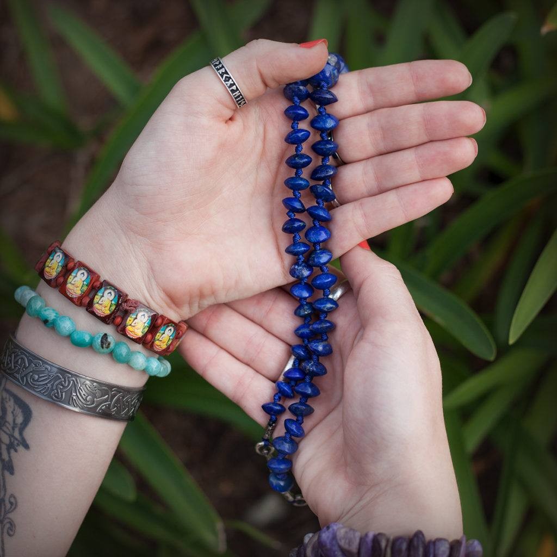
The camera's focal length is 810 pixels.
Is it the silver ring located at (x=228, y=82) or the turquoise bead bracelet located at (x=87, y=337) that's larger?
Of the silver ring located at (x=228, y=82) and the turquoise bead bracelet located at (x=87, y=337), the object with the longer maximum extent is the turquoise bead bracelet.

Please tell me the depth of the turquoise bead bracelet located at (x=87, y=337) as seen from the camera. Round it.
The depth at the turquoise bead bracelet located at (x=87, y=337) is 0.33 m.

